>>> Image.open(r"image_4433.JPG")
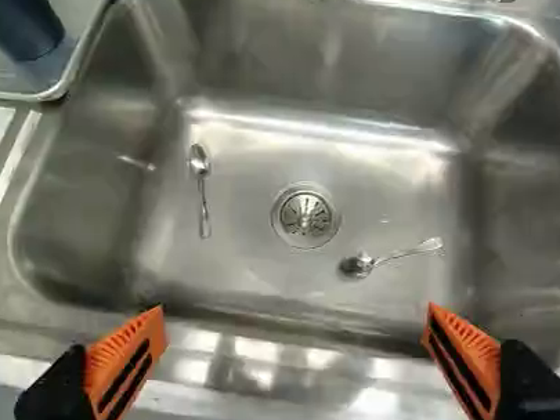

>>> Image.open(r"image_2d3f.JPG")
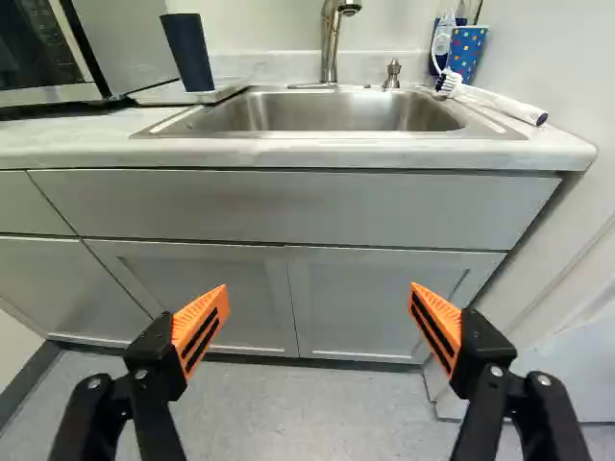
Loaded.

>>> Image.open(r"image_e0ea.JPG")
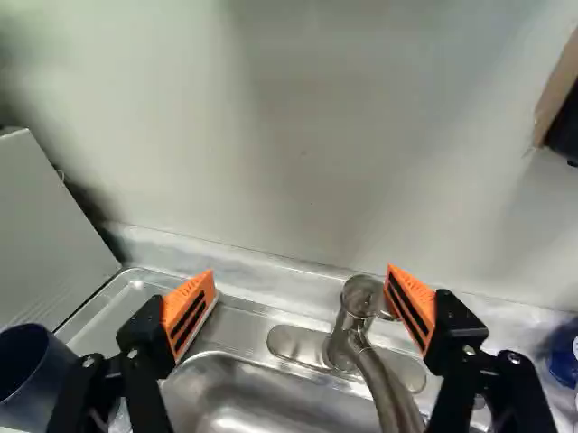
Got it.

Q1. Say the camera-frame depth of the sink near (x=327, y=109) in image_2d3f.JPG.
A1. 722 mm

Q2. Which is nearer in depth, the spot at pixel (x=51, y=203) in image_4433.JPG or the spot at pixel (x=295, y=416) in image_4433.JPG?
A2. the spot at pixel (x=295, y=416) in image_4433.JPG

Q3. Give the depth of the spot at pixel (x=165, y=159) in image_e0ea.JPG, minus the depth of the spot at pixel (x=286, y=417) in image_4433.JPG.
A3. 94 mm

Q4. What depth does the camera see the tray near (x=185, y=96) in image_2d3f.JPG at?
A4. 548 mm

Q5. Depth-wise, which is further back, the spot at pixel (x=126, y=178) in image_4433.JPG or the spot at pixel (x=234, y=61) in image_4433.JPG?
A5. the spot at pixel (x=234, y=61) in image_4433.JPG

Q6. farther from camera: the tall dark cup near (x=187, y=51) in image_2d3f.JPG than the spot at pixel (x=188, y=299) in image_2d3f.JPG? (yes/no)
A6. no

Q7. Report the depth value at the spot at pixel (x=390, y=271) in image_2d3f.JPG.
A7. 518 mm

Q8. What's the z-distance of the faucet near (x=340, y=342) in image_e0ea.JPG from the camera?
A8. 298 mm

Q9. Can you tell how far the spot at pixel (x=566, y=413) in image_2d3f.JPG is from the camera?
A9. 86 mm

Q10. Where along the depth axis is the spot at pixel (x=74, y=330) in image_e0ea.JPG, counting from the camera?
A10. 390 mm

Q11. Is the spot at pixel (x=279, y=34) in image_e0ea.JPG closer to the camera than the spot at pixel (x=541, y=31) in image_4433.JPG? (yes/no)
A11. yes

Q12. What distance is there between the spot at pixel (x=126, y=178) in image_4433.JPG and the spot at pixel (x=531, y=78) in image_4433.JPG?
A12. 526 mm

